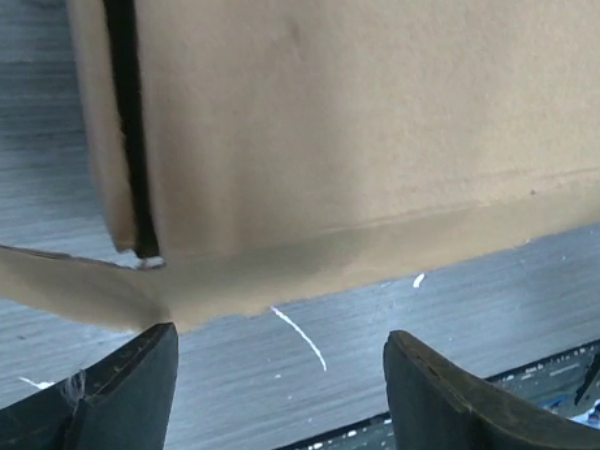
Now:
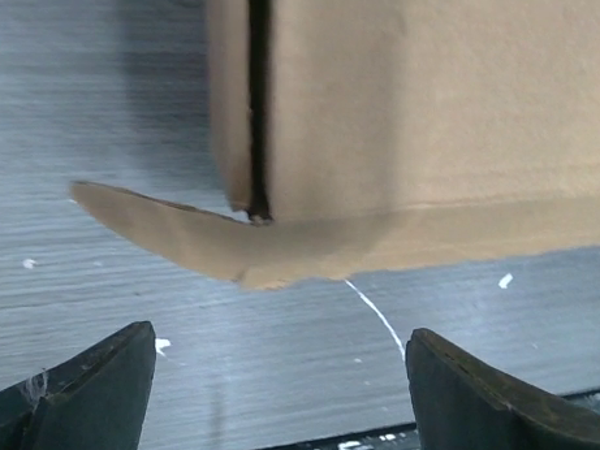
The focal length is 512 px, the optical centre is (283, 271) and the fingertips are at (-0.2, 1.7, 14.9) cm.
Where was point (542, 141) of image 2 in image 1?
[452, 151]
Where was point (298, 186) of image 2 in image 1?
[190, 221]
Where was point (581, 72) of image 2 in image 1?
[486, 77]
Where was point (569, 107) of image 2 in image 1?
[477, 114]
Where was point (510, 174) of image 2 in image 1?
[423, 188]
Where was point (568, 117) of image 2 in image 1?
[476, 125]
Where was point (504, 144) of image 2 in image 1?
[415, 156]
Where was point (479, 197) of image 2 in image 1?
[394, 214]
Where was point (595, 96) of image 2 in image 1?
[501, 102]
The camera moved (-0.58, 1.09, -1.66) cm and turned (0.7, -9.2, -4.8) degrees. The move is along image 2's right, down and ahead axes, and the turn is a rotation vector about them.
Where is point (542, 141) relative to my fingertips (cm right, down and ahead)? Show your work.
In image 1: (452, 151)
Lens distortion: small
Without the rotation = (452, 151) rotated by (-0.7, 9.2, 4.8) degrees = (559, 168)
Parallax in y = 168 - 141 = 27 px
Pixels from centre = 168 - 271 = -103 px
Depth = (focal length * move down - pixels from centre * move ahead) / parallax = (512 * 1.09 - (-103) * (-1.66)) / 27 = (558.08 - 170.98) / 27 = 387.1 / 27 = 14.3 cm
Right of the camera = (x - centre x) * depth / focal length = (542 - 283) * 14.3 / 512 = 7.2 cm
Down from the camera = (y - centre y) * depth / focal length = (141 - 271) * 14.3 / 512 = -3.6 cm
Offset = (right, down, depth) - fingertips = (7.2, -3.6, 14.3) - (-0.2, 1.7, 14.9) = (7.4, -5.3, -0.6) cm
Is that point where the fingertips would close? no
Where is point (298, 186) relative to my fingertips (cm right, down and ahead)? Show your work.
In image 1: (190, 221)
Lens distortion: small
Without the rotation = (190, 221) rotated by (-0.7, 9.2, 4.8) degrees = (277, 224)
Parallax in y = 224 - 186 = 38 px
Pixels from centre = 224 - 271 = -47 px
Depth = (focal length * move down - pixels from centre * move ahead) / parallax = (512 * 1.09 - (-47) * (-1.66)) / 38 = (558.08 - 78.02) / 38 = 480.06 / 38 = 12.6 cm
Right of the camera = (x - centre x) * depth / focal length = (298 - 283) * 12.6 / 512 = 0.4 cm
Down from the camera = (y - centre y) * depth / focal length = (186 - 271) * 12.6 / 512 = -2.1 cm
Offset = (right, down, depth) - fingertips = (0.4, -2.1, 12.6) - (-0.2, 1.7, 14.9) = (0.6, -3.8, -2.3) cm
Is that point where the fingertips would close? no
